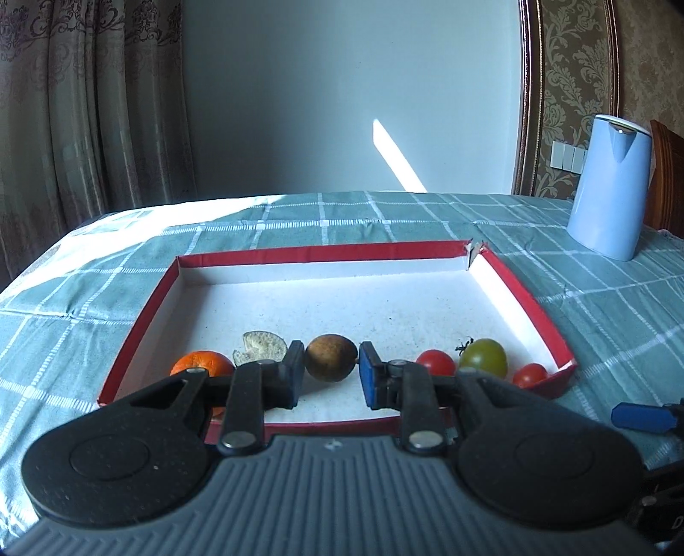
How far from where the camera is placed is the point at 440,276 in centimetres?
32.1

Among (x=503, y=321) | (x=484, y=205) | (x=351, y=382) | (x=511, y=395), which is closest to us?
(x=511, y=395)

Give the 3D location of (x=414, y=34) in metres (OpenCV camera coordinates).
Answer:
(0.264, -0.771, 0.806)

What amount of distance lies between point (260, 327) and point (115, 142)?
2.880ft

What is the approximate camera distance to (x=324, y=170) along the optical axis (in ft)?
3.613

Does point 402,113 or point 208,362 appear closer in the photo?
point 208,362

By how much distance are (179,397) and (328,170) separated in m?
1.095

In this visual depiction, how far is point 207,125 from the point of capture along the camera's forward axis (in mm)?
1079

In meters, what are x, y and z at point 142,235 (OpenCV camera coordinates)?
(-0.297, -0.055, 0.432)

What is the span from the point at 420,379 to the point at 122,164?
3.345ft

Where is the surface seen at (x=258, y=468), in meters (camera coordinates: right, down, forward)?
(-0.014, 0.037, 0.051)

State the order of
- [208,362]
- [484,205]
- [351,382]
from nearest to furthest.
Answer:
[208,362] → [351,382] → [484,205]

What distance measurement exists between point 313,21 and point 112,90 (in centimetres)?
69.2

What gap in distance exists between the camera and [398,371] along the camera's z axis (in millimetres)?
99

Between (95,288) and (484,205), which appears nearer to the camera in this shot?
(95,288)

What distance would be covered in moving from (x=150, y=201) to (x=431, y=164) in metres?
1.011

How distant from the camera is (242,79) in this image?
978mm

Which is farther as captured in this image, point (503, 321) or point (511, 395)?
point (503, 321)

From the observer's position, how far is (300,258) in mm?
310

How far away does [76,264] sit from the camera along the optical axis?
0.354 m

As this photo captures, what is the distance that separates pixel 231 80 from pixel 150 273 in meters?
0.971

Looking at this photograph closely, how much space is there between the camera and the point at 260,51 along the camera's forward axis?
0.918 metres

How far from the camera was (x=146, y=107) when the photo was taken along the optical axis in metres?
0.872
